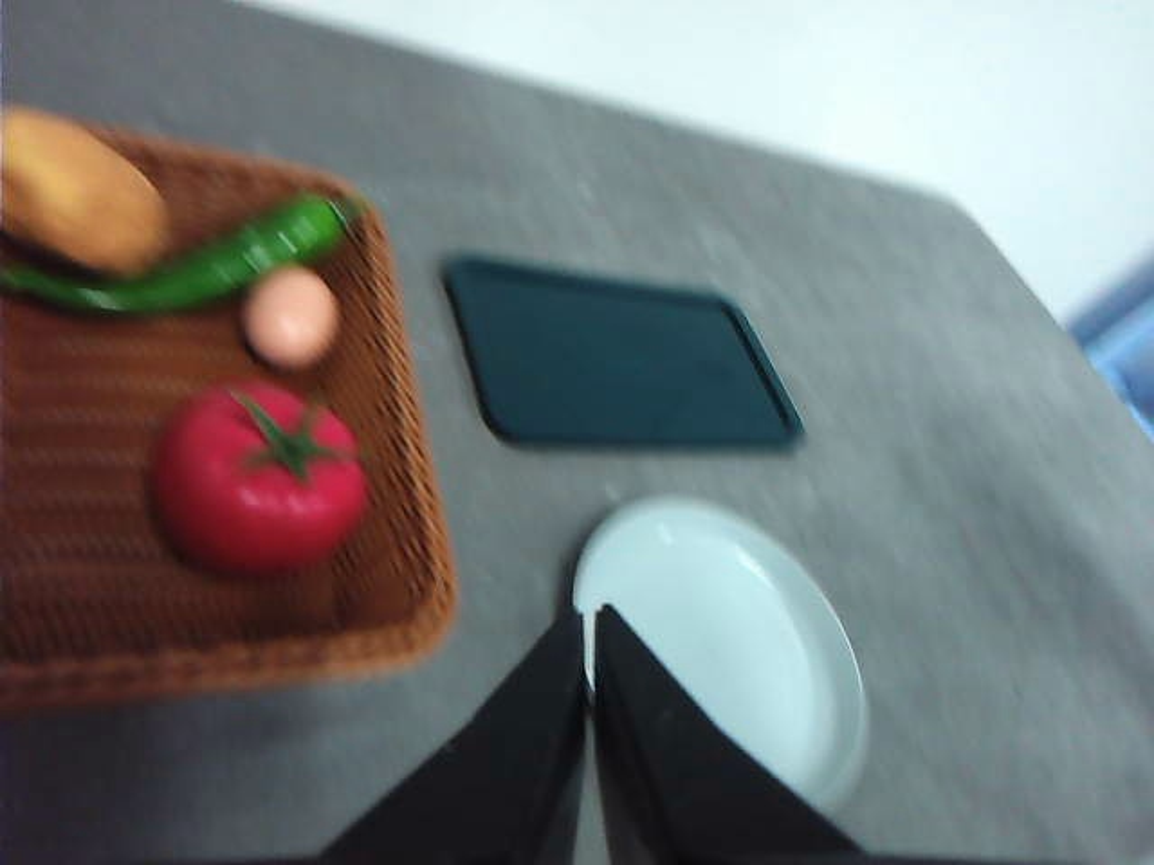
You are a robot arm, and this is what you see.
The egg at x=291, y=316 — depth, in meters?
0.41 m.
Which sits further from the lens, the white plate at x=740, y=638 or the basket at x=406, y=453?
The white plate.
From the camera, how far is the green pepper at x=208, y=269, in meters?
0.41 m.
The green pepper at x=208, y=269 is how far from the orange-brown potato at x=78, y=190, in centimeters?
7 cm.
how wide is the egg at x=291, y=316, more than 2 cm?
Yes.
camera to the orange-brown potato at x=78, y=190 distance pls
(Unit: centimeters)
34 cm.
